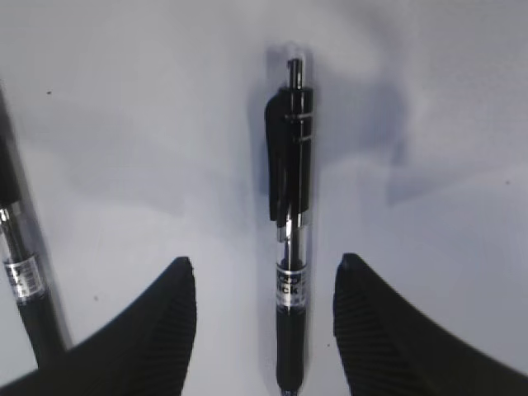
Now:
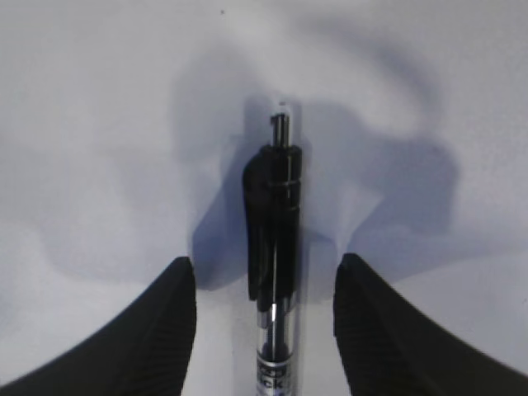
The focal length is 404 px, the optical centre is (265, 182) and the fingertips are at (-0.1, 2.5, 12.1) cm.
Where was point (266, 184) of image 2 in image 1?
[283, 118]
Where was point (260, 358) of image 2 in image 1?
[279, 268]
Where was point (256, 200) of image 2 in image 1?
[276, 132]
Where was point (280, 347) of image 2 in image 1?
[295, 259]
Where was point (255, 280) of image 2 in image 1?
[274, 204]
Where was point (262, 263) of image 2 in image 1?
[281, 188]
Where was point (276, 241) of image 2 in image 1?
[291, 167]
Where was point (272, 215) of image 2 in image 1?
[289, 144]
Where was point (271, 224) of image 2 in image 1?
[288, 151]
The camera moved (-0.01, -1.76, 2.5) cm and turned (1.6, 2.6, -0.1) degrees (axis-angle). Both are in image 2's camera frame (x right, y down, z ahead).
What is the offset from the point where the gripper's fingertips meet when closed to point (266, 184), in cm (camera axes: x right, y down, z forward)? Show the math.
Match in image 1: (283, 118)
Lens distortion: small
Corrected for the turn = (283, 118) rotated by (-1.6, -2.6, 0.1) degrees = (265, 130)
Parallax in y = 130 - 184 = -54 px
Pixels from centre = 130 - 182 = -52 px
Depth = (focal length * move down - pixels from centre * move ahead) / parallax = (404 * (-1.76) - (-52) * 2.5) / (-54) = (-711.04 - (-130)) / (-54) = -581.04 / (-54) = 10.8 cm
Right of the camera = (x - centre x) * depth / focal length = (266 - 265) * 10.8 / 404 = 0.0 cm
Down from the camera = (y - centre y) * depth / focal length = (184 - 182) * 10.8 / 404 = 0.1 cm
From the fingertips = (right, down, depth) - fingertips = (0.0, 0.1, 10.8) - (-0.1, 2.5, 12.1) = (0.1, -2.4, -1.3) cm
Between the fingers? no
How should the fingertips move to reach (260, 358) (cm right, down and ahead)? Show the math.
Match in image 1: (279, 268)
Lens distortion: small
Corrected for the turn = (279, 268) rotated by (-1.6, -2.6, 0.1) degrees = (261, 280)
Parallax in y = 280 - 358 = -78 px
Pixels from centre = 280 - 182 = 98 px
Depth = (focal length * move down - pixels from centre * move ahead) / parallax = (404 * (-1.76) - 98 * 2.5) / (-78) = (-711.04 - 245) / (-78) = -956.04 / (-78) = 12.3 cm
Right of the camera = (x - centre x) * depth / focal length = (260 - 265) * 12.3 / 404 = -0.2 cm
Down from the camera = (y - centre y) * depth / focal length = (358 - 182) * 12.3 / 404 = 5.4 cm
From the fingertips = (right, down, depth) - fingertips = (-0.2, 5.4, 12.3) - (-0.1, 2.5, 12.1) = (-0.1, 2.9, 0.2) cm
Between the fingers? no
